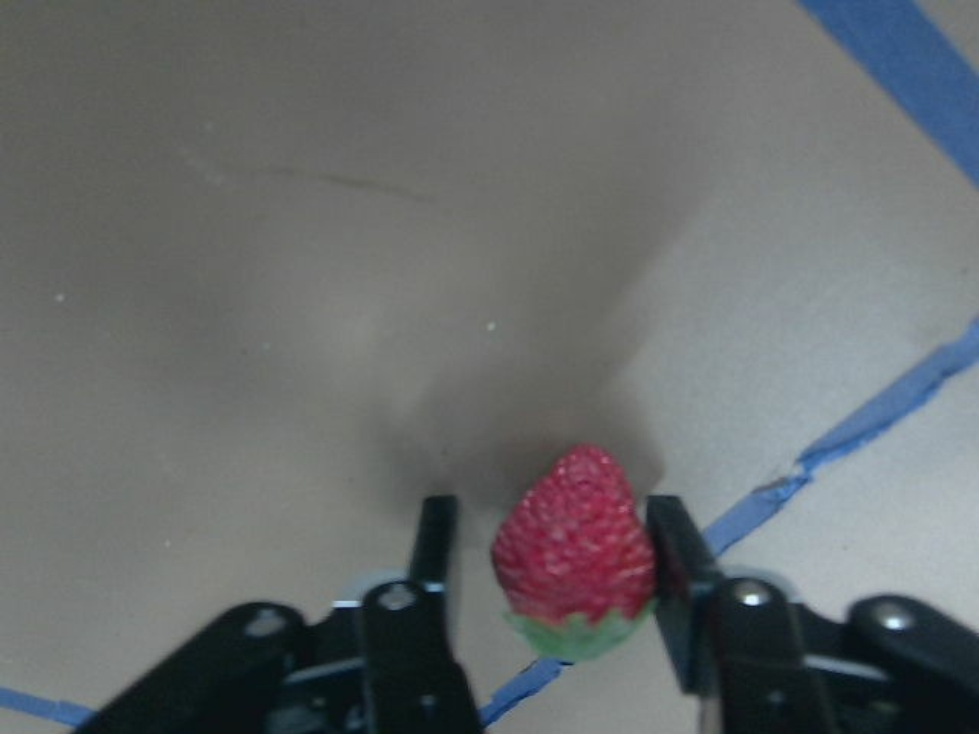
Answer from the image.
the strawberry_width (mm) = 29
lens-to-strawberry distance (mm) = 129
